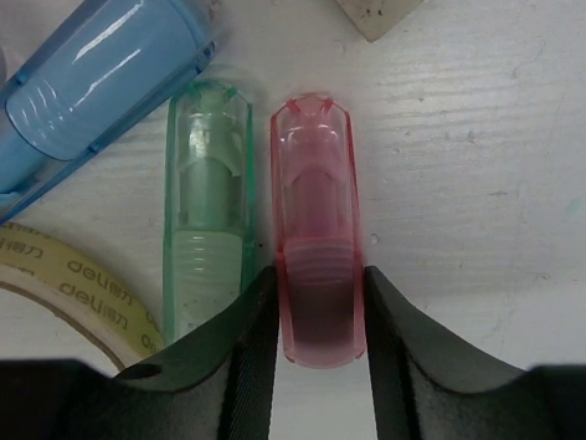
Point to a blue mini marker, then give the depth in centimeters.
(82, 124), 11.7 centimeters

